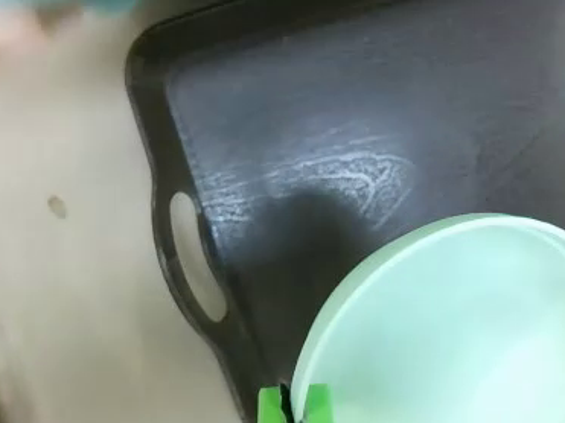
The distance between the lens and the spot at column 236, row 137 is 0.35 m.
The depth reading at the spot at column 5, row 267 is 0.33 m.
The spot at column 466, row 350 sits 0.16 m from the camera.
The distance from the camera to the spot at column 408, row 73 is 0.37 m.
